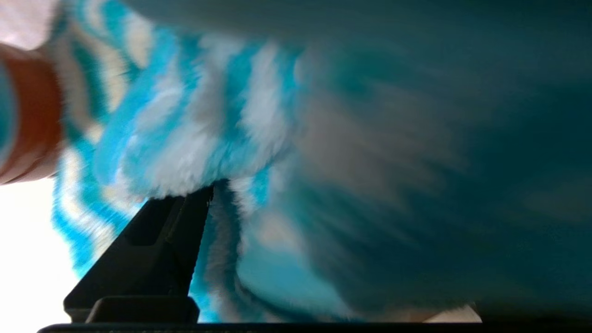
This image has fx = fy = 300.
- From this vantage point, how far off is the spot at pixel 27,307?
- 174mm.
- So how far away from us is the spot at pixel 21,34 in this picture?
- 157mm.
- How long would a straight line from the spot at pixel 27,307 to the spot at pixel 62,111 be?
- 124mm.
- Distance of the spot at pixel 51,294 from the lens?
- 171mm.
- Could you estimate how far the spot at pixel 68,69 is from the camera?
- 132mm.
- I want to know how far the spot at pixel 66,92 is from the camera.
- 134mm.
